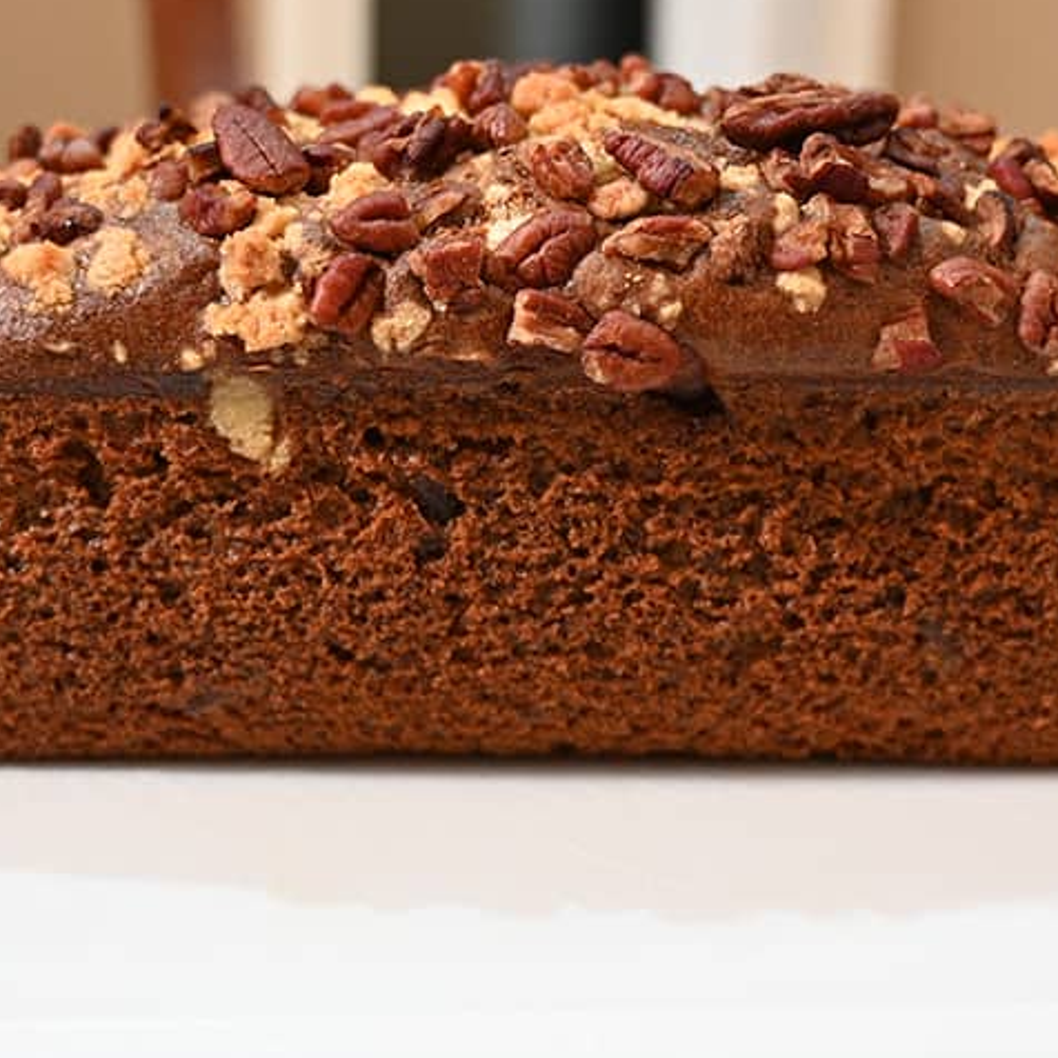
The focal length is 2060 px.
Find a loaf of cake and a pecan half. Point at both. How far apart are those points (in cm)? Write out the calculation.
Loaf of cake: at (532, 445), depth ≈ 26.3 cm
Pecan half: at (803, 114), depth ≈ 27.0 cm
Difference across the image ≈ 5.6 cm
Depth difference = 27.0 - 26.3 = 0.7 cm
Distance = √(difference across the image² + depth difference²) = √(5.6² + 0.7²) = 5.6 cm
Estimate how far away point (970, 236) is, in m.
0.263
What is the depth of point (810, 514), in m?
0.268
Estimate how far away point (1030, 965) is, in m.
0.230
